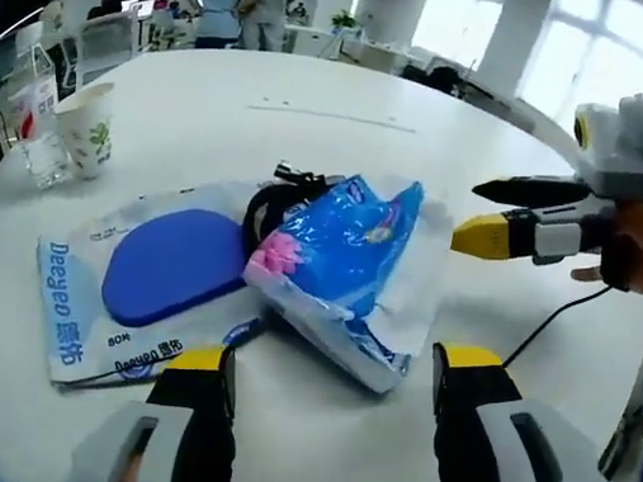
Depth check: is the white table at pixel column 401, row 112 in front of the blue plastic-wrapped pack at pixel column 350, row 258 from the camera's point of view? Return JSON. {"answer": false}
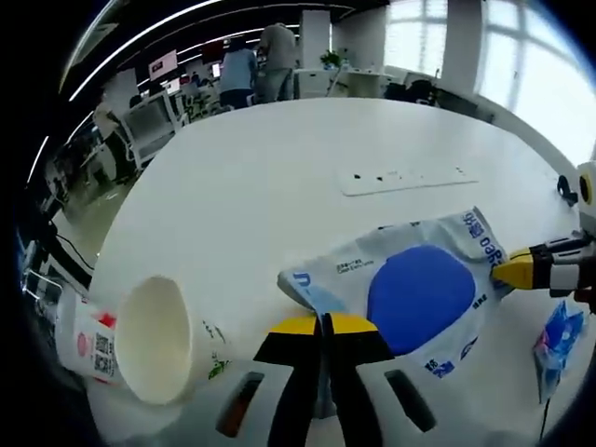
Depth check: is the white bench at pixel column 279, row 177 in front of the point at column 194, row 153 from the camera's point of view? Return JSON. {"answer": true}
